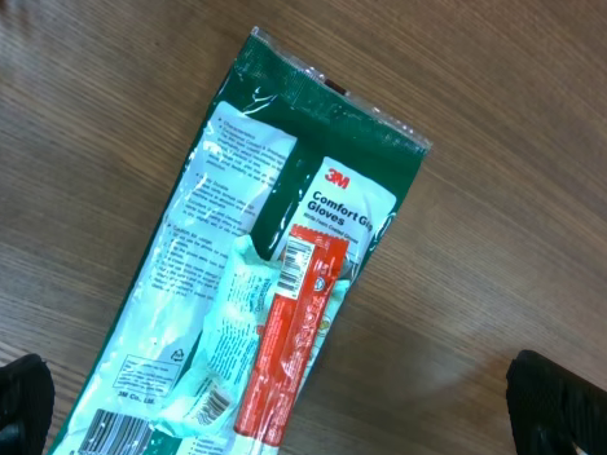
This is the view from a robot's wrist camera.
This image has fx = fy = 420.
The camera depth at point x=599, y=92 is 33 centimetres.
The distance between the lens and point x=590, y=186 is 34 centimetres.
Between point x=171, y=330 and point x=461, y=232, the one that lies farther from the camera is point x=461, y=232.
Of the pair point x=26, y=348 and point x=535, y=299, the one farther out is point x=535, y=299.
Point x=599, y=92 lies at a distance from point x=461, y=232 of about 16 centimetres.
